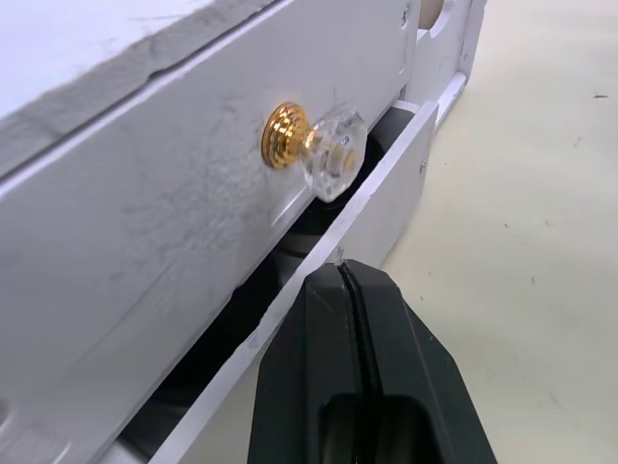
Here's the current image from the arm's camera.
The spot at (195, 171) to the spot at (214, 202), how far in centimeters? Number only. Answer: 0.9
The spot at (29, 113) to the spot at (207, 293), how far in centimeters? Number only. Answer: 4.6
The spot at (183, 29) to the spot at (380, 238), how far in centimeters? Number only. Answer: 9.0
how far away is the spot at (183, 29) from the camera in this shot
Measure in centimeters. Number only. Answer: 6.1
Depth to the spot at (29, 113), please. Measure in centimeters. Number only. Answer: 4.8
From this vantage point, how far off is the spot at (195, 171) in centimeters? Number only. Answer: 7.0
Seen from the camera, which is farther off, the spot at (380, 238) or the spot at (207, 293)? Answer: spot at (380, 238)
